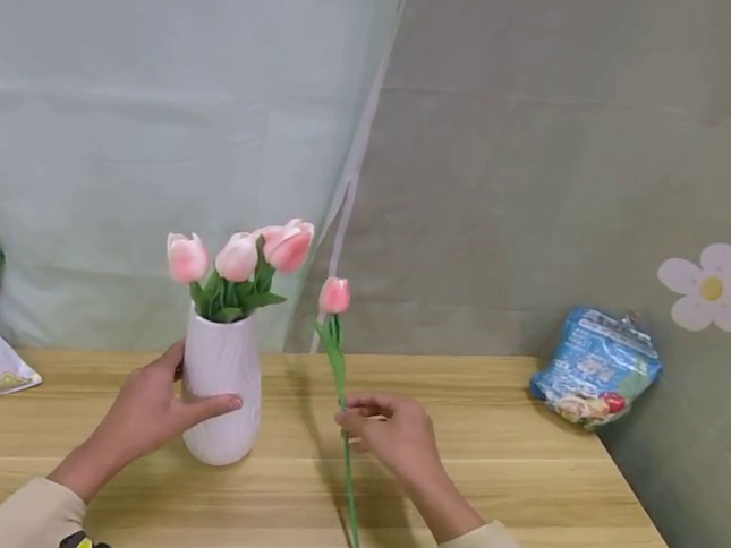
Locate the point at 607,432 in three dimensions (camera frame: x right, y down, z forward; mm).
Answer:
(324, 242, 795)

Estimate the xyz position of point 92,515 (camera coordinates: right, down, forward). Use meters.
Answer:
(-0.282, 0.280, 0.498)

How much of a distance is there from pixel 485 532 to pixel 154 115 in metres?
0.518

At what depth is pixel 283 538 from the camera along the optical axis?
534mm

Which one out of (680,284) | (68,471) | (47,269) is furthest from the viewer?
(680,284)

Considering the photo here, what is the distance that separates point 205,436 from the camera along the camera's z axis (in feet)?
1.719

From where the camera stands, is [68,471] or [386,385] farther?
[386,385]

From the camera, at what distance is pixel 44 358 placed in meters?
0.650

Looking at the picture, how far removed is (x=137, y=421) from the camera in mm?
420

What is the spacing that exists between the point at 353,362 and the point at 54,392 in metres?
0.406

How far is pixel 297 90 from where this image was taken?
530 mm

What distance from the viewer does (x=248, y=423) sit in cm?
53.3

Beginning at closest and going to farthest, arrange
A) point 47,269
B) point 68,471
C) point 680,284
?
point 68,471
point 47,269
point 680,284

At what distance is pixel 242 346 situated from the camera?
0.463m

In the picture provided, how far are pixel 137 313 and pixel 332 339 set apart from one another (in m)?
0.266

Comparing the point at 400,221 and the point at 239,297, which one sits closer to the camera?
the point at 239,297

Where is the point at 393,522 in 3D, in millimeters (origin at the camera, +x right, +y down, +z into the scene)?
(31, 301, 581)

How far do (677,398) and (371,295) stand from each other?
38.4 centimetres

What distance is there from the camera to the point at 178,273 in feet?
1.313

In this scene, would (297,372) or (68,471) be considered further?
(297,372)

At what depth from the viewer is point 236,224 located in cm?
60.0

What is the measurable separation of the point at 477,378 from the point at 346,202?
355mm

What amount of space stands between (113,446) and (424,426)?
0.970ft
